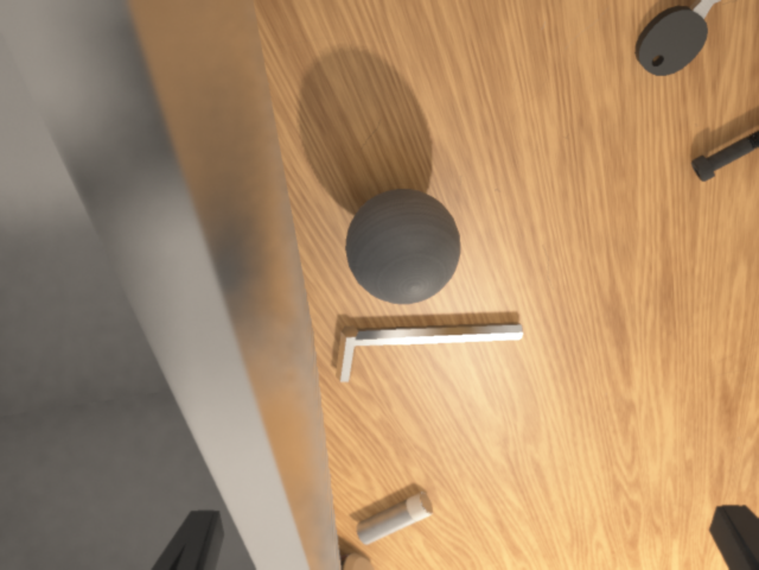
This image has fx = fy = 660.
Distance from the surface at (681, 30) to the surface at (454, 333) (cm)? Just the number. 14.6
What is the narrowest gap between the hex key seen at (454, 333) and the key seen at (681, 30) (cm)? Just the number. 12.3
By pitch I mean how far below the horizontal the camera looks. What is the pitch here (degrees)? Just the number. 43
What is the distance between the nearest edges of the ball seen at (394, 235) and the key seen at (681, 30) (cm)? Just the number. 7.6
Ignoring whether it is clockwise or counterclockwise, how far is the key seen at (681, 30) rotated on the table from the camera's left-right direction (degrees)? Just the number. 66
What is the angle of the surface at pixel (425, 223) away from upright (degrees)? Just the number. 26
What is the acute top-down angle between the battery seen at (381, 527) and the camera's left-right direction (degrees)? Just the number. 37
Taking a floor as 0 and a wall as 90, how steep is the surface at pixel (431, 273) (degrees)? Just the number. 22
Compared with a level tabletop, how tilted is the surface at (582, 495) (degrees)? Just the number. 0
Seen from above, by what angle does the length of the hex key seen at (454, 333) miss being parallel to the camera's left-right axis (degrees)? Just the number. 7
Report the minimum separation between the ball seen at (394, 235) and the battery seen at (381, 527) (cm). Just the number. 20.5
